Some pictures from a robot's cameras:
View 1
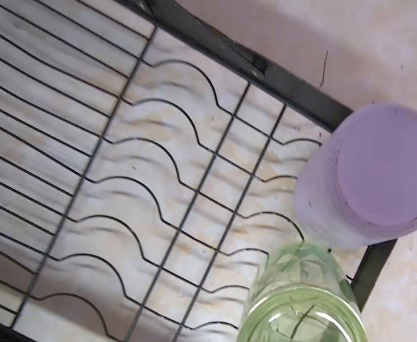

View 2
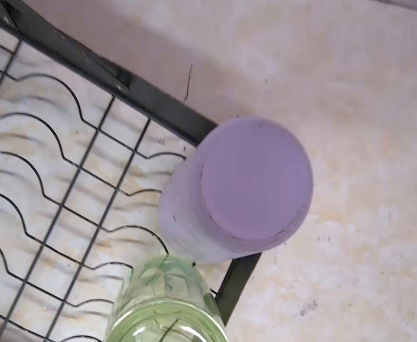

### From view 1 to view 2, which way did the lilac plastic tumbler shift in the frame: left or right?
left

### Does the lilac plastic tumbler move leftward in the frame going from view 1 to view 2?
yes

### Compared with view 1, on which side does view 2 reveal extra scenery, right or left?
right

